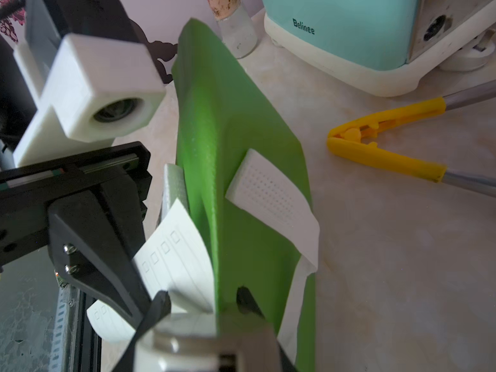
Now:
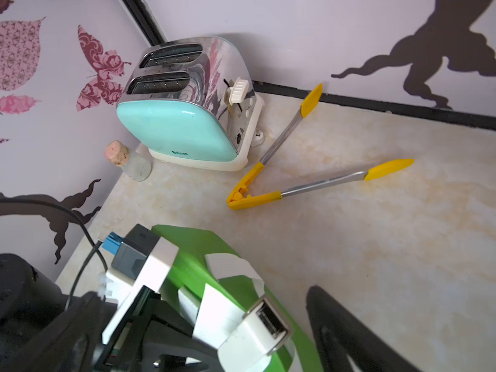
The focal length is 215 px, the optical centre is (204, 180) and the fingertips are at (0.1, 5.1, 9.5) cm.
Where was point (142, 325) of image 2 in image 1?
[71, 185]
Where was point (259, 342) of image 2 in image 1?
out of view
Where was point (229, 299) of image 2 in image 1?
[207, 249]
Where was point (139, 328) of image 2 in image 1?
[65, 185]
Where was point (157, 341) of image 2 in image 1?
[69, 223]
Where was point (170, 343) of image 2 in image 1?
[87, 241]
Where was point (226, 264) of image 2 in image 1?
[274, 199]
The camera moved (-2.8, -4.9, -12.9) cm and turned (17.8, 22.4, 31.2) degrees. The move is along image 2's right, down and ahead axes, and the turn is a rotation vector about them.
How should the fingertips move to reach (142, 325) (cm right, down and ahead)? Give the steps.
Same point in image 1: (71, 185)
Lens distortion: small
Without the rotation = (71, 185) rotated by (-17.8, -22.4, -31.2) degrees = (-61, 419)
Shift in x = -61 - 142 = -203 px
Pixels from centre = -61 - 204 = -265 px
Depth = (focal length × move right - pixels from centre × move ahead) / shift = (215 × (-2.8) - (-265) × (-12.9)) / (-203) = (-602 - 3418.5) / (-203) = -4020.5 / (-203) = 19.8 cm
Right of the camera ≈ -5.7 cm
Down from the camera ≈ 12.4 cm
From the fingertips = (right, down, depth) - fingertips = (-5.7, 12.4, 19.8) - (0.1, 5.1, 9.5) = (-5.8, 7.3, 10.3) cm
Is that point where the fingertips would close? no
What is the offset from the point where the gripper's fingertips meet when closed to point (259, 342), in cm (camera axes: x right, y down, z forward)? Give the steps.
Same point in image 1: out of view, so can't triangulate
Estimated depth ≈ 14.5 cm
Right of the camera ≈ 3.7 cm
Down from the camera ≈ 10.2 cm
From the fingertips = (right, down, depth) - fingertips = (3.7, 10.2, 14.5) - (0.1, 5.1, 9.5) = (3.6, 5.1, 5.0) cm
Is that point where the fingertips would close? no
